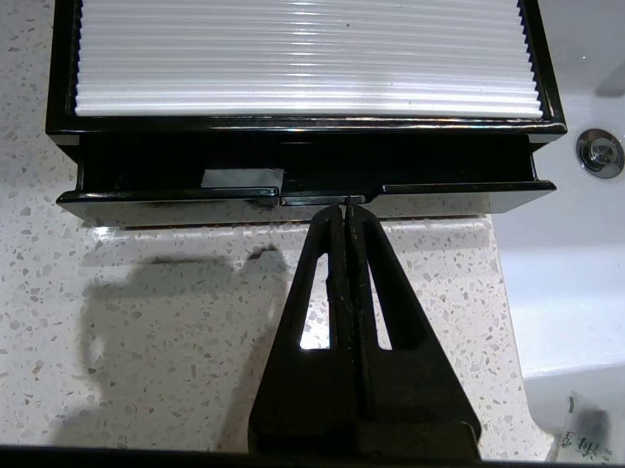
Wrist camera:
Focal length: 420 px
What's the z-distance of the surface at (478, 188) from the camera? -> 0.197 m.
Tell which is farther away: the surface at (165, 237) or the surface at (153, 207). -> The surface at (165, 237).
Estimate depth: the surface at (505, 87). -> 0.200 m.
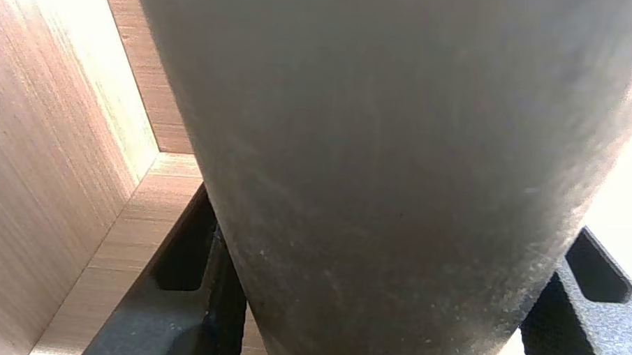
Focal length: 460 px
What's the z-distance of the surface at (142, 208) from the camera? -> 0.166 m.
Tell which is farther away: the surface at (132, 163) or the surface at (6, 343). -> The surface at (132, 163).
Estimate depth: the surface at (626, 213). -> 0.168 m.
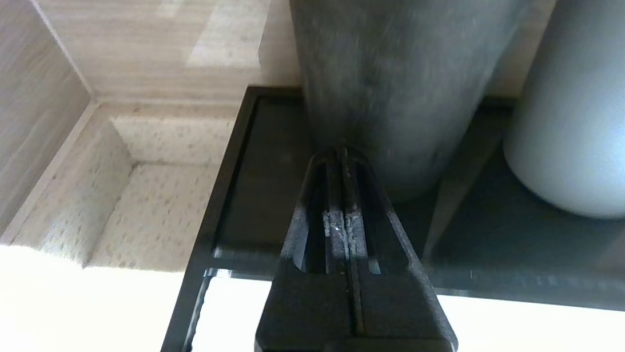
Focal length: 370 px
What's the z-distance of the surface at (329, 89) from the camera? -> 0.116 m.
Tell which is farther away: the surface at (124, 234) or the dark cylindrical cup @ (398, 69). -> The surface at (124, 234).
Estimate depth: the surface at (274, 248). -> 0.150 m.
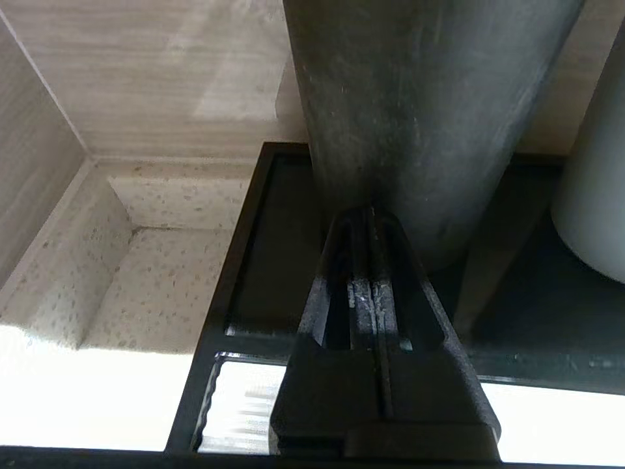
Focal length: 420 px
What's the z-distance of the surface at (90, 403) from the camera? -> 0.212 m.
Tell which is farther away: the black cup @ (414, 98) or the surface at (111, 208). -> The surface at (111, 208).
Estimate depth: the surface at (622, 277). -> 0.147 m.
